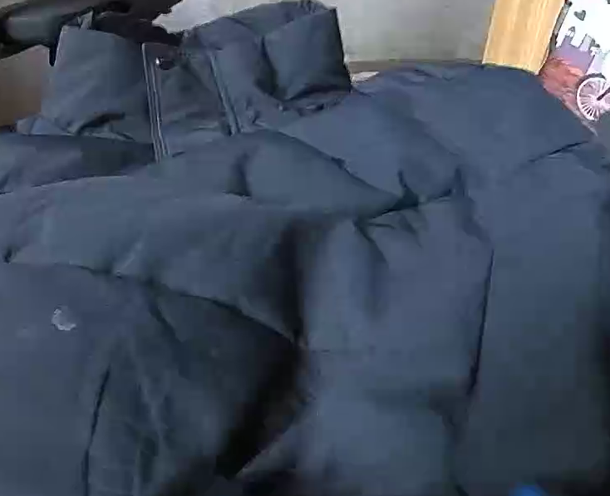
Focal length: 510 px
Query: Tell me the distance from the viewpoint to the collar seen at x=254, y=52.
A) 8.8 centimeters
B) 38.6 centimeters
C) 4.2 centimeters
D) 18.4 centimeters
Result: B)
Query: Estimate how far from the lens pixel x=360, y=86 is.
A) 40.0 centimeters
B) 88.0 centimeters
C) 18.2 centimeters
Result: A)
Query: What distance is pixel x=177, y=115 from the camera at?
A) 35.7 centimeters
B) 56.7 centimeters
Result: A)
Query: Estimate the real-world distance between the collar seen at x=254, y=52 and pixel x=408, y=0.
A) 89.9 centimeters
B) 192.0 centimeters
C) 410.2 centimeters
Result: B)
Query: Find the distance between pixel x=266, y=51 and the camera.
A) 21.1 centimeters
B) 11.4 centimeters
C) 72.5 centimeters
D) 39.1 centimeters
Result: D)
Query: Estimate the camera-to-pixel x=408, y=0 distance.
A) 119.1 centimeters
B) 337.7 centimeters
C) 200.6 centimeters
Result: C)
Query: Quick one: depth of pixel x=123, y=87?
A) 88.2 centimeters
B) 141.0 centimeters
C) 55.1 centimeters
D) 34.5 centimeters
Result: D)
